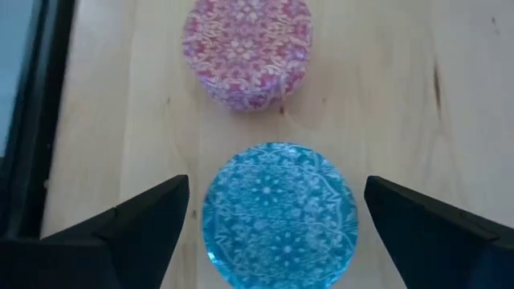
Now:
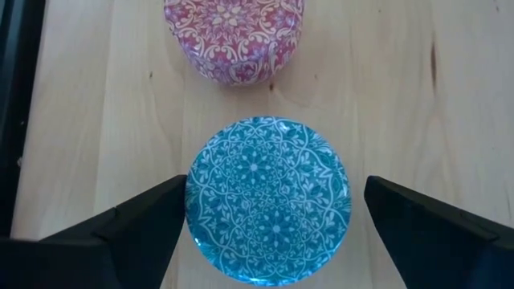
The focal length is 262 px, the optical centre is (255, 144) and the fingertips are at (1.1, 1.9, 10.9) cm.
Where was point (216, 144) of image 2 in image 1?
[232, 167]
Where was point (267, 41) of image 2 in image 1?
[278, 73]
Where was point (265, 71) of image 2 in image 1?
[276, 99]
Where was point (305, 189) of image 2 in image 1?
[315, 212]
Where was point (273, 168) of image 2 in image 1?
[284, 191]
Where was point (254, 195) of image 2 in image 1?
[266, 216]
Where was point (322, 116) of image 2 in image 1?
[330, 137]
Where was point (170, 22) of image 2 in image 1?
[188, 57]
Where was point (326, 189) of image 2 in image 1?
[334, 213]
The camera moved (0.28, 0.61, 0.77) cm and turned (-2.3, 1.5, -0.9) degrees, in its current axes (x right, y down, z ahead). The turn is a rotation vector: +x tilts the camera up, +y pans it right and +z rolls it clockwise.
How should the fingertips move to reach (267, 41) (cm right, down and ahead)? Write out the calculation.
In image 1: (278, 73)
Lens distortion: small
With the camera's turn undone = (278, 73) rotated by (2.3, -1.5, 0.9) degrees = (273, 62)
Shift in y = 62 - 41 = 21 px
Pixels from centre = 62 - 144 = -82 px
Depth = (focal length * move down - pixels from centre * move ahead) / shift = (262 * 0.61 - (-82) * 0.77) / 21 = (159.82 - (-63.14)) / 21 = 222.96 / 21 = 10.6 cm
Right of the camera = (x - centre x) * depth / focal length = (267 - 255) * 10.6 / 262 = 0.5 cm
Down from the camera = (y - centre y) * depth / focal length = (41 - 144) * 10.6 / 262 = -4.2 cm
Offset = (right, down, depth) - fingertips = (0.5, -4.2, 10.6) - (1.1, 1.9, 10.9) = (-0.6, -6.1, -0.3) cm
Between the fingers? no
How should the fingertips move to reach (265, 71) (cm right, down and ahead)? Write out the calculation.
In image 1: (276, 99)
Lens distortion: small
With the camera's turn undone = (276, 99) rotated by (2.3, -1.5, 0.9) degrees = (270, 88)
Shift in y = 88 - 71 = 17 px
Pixels from centre = 88 - 144 = -56 px
Depth = (focal length * move down - pixels from centre * move ahead) / shift = (262 * 0.61 - (-56) * 0.77) / 17 = (159.82 - (-43.12)) / 17 = 202.94 / 17 = 11.9 cm
Right of the camera = (x - centre x) * depth / focal length = (265 - 255) * 11.9 / 262 = 0.5 cm
Down from the camera = (y - centre y) * depth / focal length = (71 - 144) * 11.9 / 262 = -3.3 cm
Offset = (right, down, depth) - fingertips = (0.5, -3.3, 11.9) - (1.1, 1.9, 10.9) = (-0.6, -5.2, 1.0) cm
Between the fingers? no
